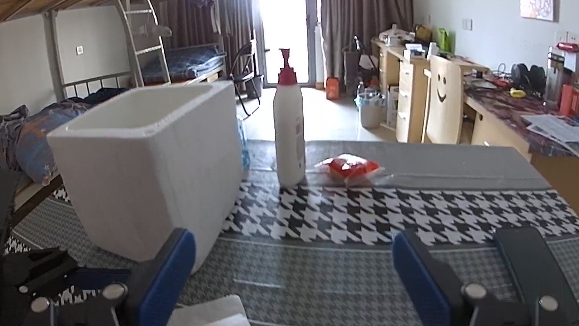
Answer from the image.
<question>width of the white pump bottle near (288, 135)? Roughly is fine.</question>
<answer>About 40mm across.</answer>
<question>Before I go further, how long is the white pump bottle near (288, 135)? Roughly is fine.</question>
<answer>198mm or so.</answer>
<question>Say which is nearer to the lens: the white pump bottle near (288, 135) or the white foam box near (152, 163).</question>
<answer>Should be the white foam box.</answer>
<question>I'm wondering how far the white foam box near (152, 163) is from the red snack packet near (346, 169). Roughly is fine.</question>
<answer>Somewhere around 283mm.</answer>
